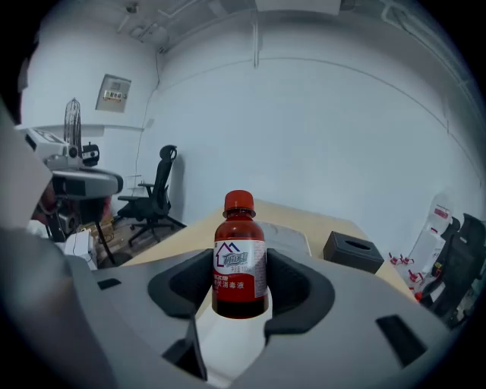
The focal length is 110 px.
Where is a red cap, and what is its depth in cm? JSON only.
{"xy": [237, 199], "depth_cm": 10.4}
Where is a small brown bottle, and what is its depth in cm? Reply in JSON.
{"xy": [240, 296], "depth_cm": 6.6}
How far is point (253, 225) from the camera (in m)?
0.10
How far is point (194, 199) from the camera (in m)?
1.37
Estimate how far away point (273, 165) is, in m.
0.94
